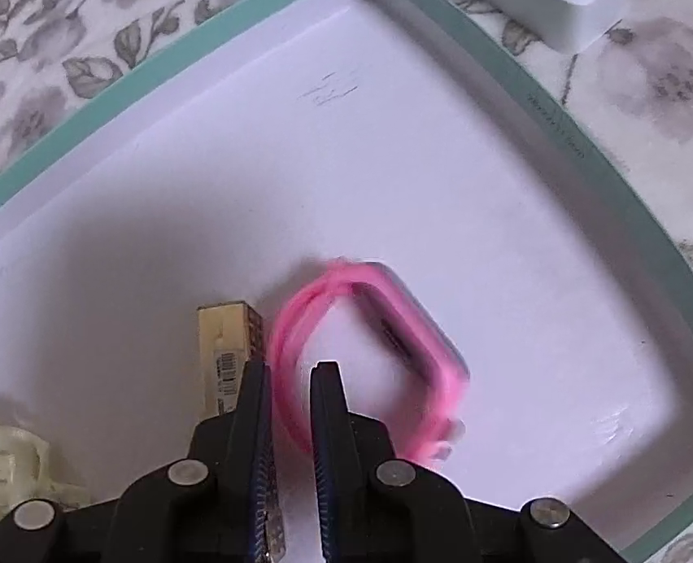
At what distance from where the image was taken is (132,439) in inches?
6.34

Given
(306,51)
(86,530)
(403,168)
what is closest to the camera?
(86,530)

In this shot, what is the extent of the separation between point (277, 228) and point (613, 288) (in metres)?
0.116

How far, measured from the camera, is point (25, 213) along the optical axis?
200mm

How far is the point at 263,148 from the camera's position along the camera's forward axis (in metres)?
0.185

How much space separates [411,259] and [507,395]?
0.053 metres

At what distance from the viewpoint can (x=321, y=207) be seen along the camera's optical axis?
0.173 metres

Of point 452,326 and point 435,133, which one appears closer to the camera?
point 452,326

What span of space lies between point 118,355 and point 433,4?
0.176 metres

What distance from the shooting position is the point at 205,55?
0.614ft

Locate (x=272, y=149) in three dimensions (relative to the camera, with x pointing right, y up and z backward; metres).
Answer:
(-0.028, 0.050, -0.184)

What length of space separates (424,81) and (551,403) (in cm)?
12.4

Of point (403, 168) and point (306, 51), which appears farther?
point (306, 51)

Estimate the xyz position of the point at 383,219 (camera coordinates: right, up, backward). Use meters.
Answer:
(0.013, 0.021, -0.167)

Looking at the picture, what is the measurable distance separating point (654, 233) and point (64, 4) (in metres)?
0.353

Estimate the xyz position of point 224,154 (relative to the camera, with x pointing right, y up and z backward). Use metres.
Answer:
(-0.047, 0.050, -0.188)

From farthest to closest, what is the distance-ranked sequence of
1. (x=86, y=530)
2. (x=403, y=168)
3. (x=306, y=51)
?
(x=306, y=51), (x=403, y=168), (x=86, y=530)

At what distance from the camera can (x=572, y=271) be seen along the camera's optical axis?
14.9cm

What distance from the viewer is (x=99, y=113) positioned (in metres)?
0.183

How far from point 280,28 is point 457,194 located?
0.106 meters

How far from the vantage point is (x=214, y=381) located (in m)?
0.139

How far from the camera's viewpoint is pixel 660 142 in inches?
6.11

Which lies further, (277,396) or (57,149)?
(57,149)
